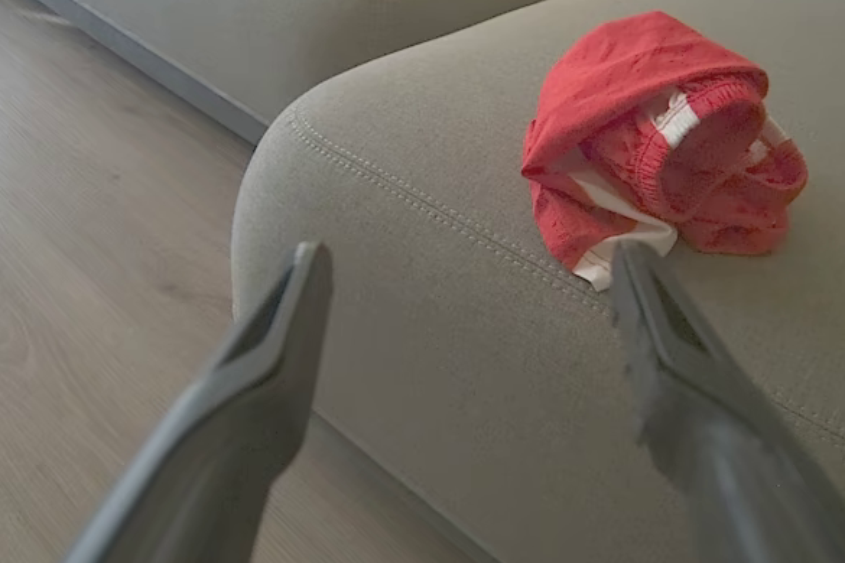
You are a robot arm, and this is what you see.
Prompt: need width of the cloth at (657, 160)
Response: About 0.139 metres

Prompt: How far into the scene is the cloth at (657, 160), counting from the camera?
Response: About 0.375 metres

